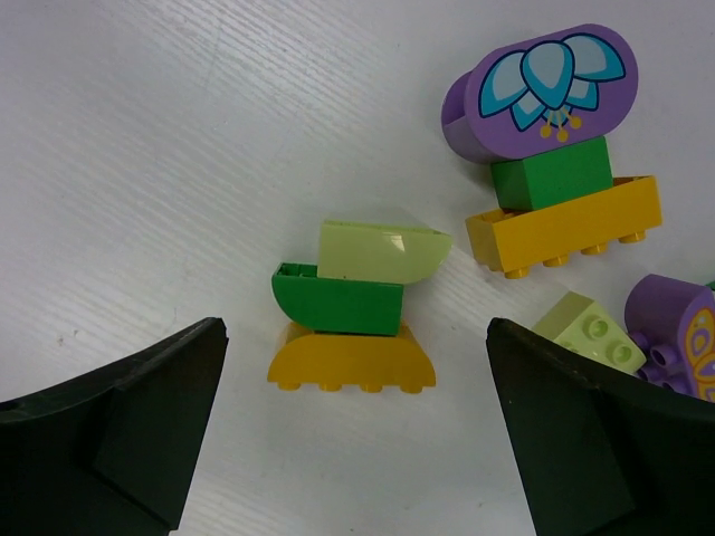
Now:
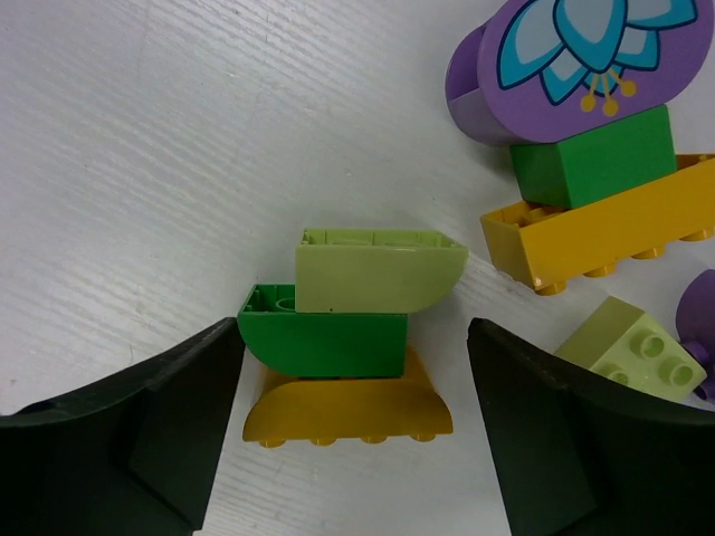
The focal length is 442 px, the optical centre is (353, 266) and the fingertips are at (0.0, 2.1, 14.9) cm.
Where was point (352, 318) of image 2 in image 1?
[360, 283]
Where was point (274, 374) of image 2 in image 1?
[295, 327]
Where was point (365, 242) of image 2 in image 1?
[373, 230]
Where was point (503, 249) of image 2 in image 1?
[482, 245]
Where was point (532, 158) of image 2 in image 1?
[508, 175]
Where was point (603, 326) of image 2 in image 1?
[563, 313]
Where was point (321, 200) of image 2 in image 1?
[338, 198]
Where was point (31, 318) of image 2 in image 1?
[97, 279]
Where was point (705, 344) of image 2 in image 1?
[647, 335]
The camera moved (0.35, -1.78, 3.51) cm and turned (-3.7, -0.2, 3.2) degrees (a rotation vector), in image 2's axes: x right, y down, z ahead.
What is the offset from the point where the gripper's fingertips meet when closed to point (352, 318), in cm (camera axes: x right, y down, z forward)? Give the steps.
Same point in image 1: (360, 283)
Lens distortion: small
With the camera's turn undone = (360, 283) rotated by (3.7, 0.2, -3.2) degrees = (362, 254)
Disparity in y = 254 - 318 = -64 px
Pixels from centre = 254 - 266 = -12 px
Depth = (focal length * move down - pixels from centre * move ahead) / disparity = (442 * (-1.78) - (-12) * 3.51) / (-64) = (-786.76 - (-42.12)) / (-64) = -744.64 / (-64) = 11.6 cm
Right of the camera = (x - centre x) * depth / focal length = (352 - 353) * 11.6 / 442 = 0.0 cm
Down from the camera = (y - centre y) * depth / focal length = (318 - 266) * 11.6 / 442 = 1.4 cm
Offset = (right, down, depth) - fingertips = (0.0, 1.4, 11.6) - (0.0, 2.1, 14.9) = (0.0, -0.7, -3.3) cm
If I closed now, would that point be between the fingertips? no
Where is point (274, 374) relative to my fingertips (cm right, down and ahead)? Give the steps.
Same point in image 1: (295, 327)
Lens distortion: small
With the camera's turn undone = (295, 327) rotated by (3.7, 0.2, -3.2) degrees = (300, 301)
Disparity in y = 301 - 374 = -73 px
Pixels from centre = 301 - 266 = 35 px
Depth = (focal length * move down - pixels from centre * move ahead) / disparity = (442 * (-1.78) - 35 * 3.51) / (-73) = (-786.76 - 122.85) / (-73) = -909.61 / (-73) = 12.5 cm
Right of the camera = (x - centre x) * depth / focal length = (274 - 353) * 12.5 / 442 = -2.2 cm
Down from the camera = (y - centre y) * depth / focal length = (374 - 266) * 12.5 / 442 = 3.1 cm
Offset = (right, down, depth) - fingertips = (-2.2, 3.1, 12.5) - (0.0, 2.1, 14.9) = (-2.2, 1.0, -2.4) cm
If I closed now, would that point be between the fingertips? maybe
